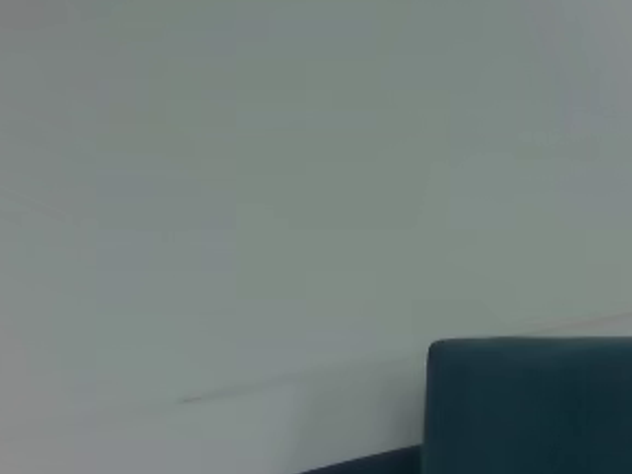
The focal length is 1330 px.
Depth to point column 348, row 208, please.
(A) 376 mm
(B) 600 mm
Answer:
(A) 376 mm
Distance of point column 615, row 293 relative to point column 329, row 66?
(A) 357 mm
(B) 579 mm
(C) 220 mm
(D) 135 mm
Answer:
(D) 135 mm
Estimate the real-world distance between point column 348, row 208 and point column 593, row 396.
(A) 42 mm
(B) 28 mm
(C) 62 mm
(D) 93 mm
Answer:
(D) 93 mm
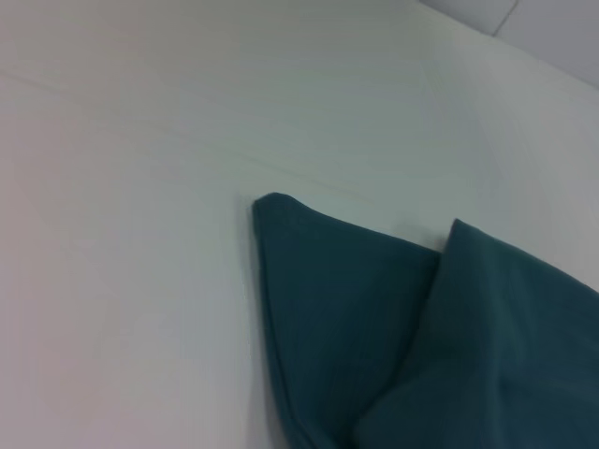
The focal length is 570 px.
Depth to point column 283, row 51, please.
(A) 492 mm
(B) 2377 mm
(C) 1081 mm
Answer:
(A) 492 mm
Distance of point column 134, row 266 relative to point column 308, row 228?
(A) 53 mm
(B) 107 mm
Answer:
(B) 107 mm
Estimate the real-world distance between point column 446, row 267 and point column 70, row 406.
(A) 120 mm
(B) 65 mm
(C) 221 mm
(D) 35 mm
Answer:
(C) 221 mm
